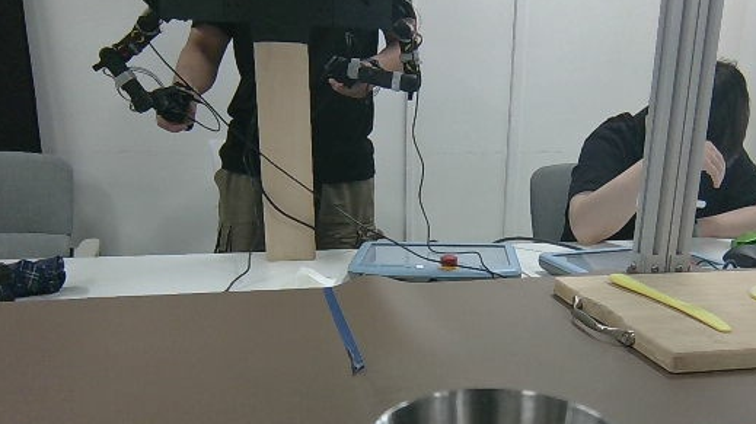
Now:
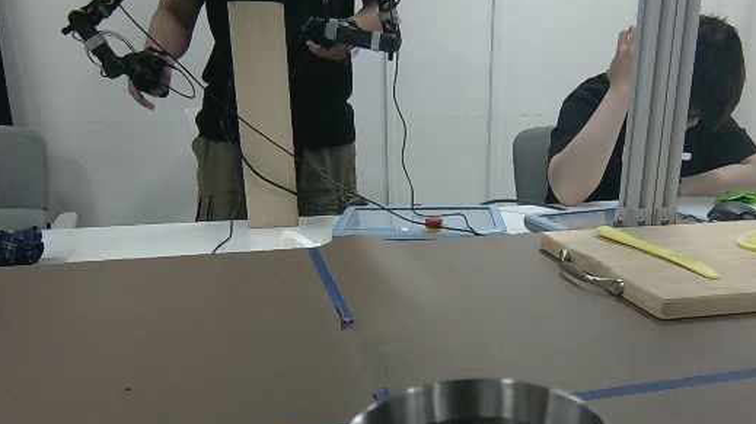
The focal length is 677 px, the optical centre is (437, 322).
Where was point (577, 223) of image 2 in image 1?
[593, 265]
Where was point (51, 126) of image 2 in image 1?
[79, 154]
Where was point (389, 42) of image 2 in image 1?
[410, 83]
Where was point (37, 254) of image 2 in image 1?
[58, 283]
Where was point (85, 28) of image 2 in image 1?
[115, 64]
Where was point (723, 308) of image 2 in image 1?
[733, 362]
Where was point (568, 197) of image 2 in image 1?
[586, 236]
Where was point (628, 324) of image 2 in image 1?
[638, 376]
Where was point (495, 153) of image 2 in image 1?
[513, 188]
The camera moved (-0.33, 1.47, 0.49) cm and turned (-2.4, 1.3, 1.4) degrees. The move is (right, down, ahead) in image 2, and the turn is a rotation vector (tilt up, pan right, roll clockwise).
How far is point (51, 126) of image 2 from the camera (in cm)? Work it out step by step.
In image 1: (79, 154)
Lens distortion: small
Corrected for the turn = (79, 154) rotated by (2.4, -1.3, -1.4) degrees = (50, 130)
Parallax in y = 130 - 126 = 4 px, too small to triangulate
Estimated depth ≈ 227.2 cm
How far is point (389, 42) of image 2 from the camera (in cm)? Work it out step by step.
In image 1: (410, 83)
Lens distortion: small
Corrected for the turn = (410, 83) rotated by (2.4, -1.3, -1.4) degrees = (388, 51)
Parallax in y = 51 - 42 = 9 px, too small to triangulate
Estimated depth ≈ 129.5 cm
